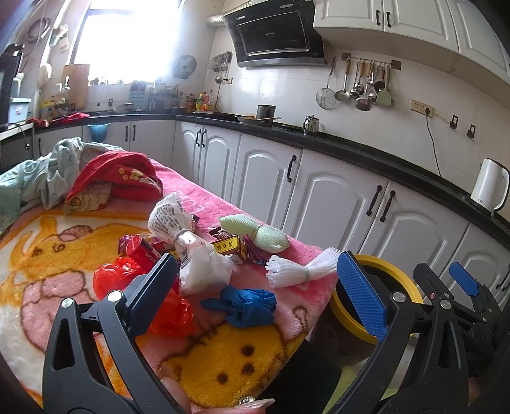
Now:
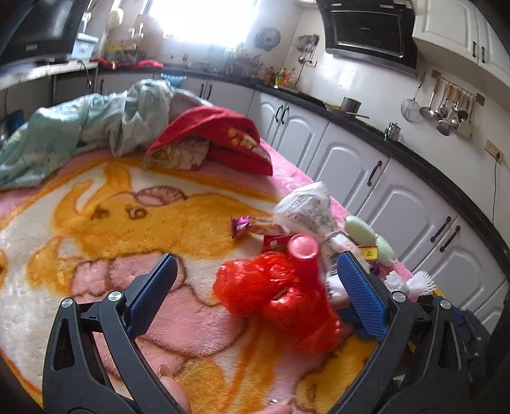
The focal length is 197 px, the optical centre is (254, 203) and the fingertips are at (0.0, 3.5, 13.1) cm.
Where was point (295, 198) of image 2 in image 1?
[156, 211]
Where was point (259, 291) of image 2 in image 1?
[116, 283]
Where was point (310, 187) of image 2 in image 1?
[165, 199]
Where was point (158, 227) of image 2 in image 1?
[71, 255]
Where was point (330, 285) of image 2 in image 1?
[180, 276]
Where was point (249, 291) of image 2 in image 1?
[108, 283]
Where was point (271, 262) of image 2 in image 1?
[124, 261]
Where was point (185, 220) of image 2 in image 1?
[89, 247]
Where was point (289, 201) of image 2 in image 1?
[152, 215]
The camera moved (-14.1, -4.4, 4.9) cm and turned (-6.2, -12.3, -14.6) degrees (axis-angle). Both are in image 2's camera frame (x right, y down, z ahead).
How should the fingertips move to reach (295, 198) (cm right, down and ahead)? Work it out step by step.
Match in image 1: (156, 211)
Lens distortion: too large to triangulate
Depth ~ 25.6 cm
Right of the camera = (x - centre x) * depth / focal length = (295 - 254) * 25.6 / 197 = 5.3 cm
Down from the camera = (y - centre y) * depth / focal length = (198 - 203) * 25.6 / 197 = -0.6 cm
Offset = (right, down, depth) - fingertips = (5.3, -0.6, 25.6) - (0.0, 3.5, 13.1) = (5.3, -4.1, 12.5) cm
Would closing now pinch that exact spot? no
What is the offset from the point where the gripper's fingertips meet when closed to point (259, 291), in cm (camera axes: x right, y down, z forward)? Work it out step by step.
Match in image 1: (116, 283)
Lens distortion: too large to triangulate
Depth ~ 15.7 cm
Right of the camera ~ 0.4 cm
Down from the camera ~ 7.6 cm
Offset = (right, down, depth) - fingertips = (0.4, 7.6, 15.7) - (0.0, 3.5, 13.1) = (0.4, 4.1, 2.6) cm
Would closing now pinch that exact spot? no
